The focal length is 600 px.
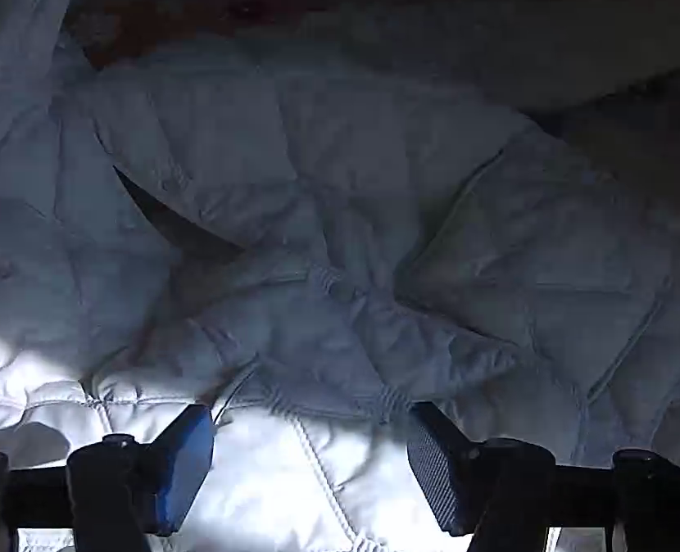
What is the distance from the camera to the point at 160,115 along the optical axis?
0.40 m

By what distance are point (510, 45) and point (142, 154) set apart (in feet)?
1.11

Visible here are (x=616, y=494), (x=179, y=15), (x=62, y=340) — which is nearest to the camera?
(x=616, y=494)

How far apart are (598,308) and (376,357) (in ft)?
0.47

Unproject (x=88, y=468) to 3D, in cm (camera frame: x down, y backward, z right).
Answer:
(2.9, -8.2, -3.8)

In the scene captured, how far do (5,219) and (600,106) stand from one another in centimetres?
50.8

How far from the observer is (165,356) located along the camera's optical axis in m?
0.28

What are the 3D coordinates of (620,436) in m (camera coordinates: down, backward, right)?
(0.094, -0.320, 0.167)

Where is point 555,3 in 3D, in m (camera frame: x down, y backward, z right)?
(-0.278, -0.546, 0.226)

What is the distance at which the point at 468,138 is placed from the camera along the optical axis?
41.4 centimetres

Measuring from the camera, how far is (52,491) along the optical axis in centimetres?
7.8

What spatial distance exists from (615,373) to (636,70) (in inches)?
13.21

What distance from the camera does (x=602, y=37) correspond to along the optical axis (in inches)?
20.01

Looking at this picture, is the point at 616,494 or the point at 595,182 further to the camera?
the point at 595,182

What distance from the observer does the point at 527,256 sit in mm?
369

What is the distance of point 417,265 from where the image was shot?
1.270ft

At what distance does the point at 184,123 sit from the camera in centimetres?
39.9

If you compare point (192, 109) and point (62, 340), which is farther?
point (192, 109)

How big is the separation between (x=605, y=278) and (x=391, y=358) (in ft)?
0.49

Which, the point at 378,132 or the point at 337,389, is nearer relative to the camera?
the point at 337,389

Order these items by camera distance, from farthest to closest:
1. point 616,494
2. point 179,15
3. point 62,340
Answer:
point 179,15 → point 62,340 → point 616,494

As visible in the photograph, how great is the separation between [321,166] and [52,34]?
0.723 feet

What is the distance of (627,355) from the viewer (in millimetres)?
336
